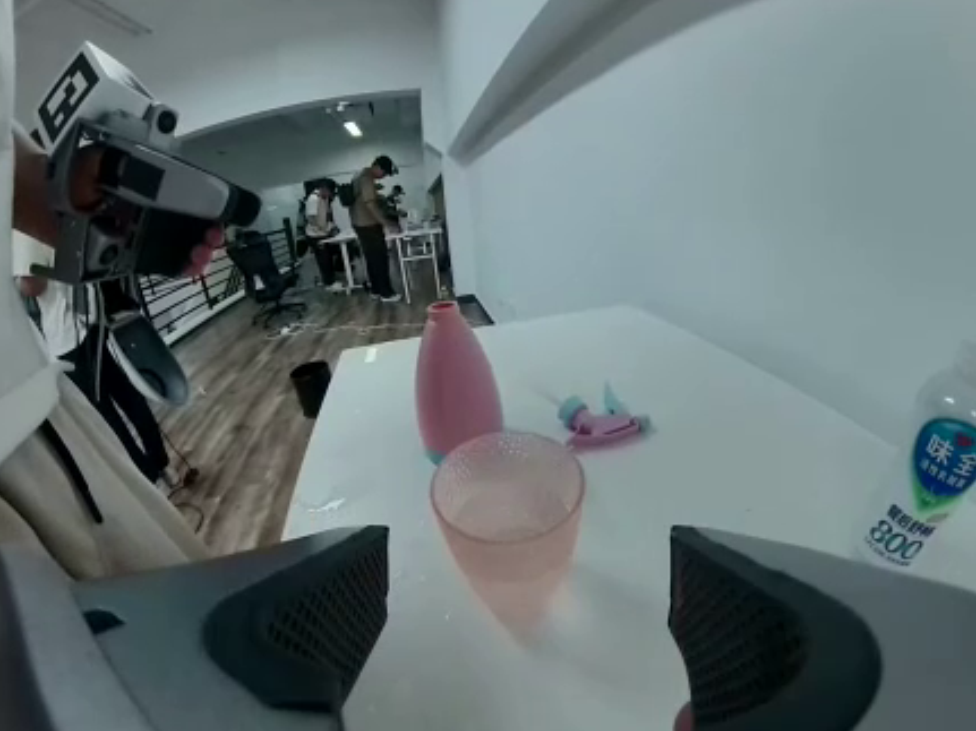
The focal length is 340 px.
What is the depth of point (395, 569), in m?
0.22
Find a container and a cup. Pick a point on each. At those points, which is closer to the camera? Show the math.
Container: at (458, 376), depth: about 28.7 cm
Cup: at (508, 510), depth: about 21.1 cm
Depths: 21.1 < 28.7
Closer: cup
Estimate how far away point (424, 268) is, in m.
4.29
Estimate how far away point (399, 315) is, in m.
3.31
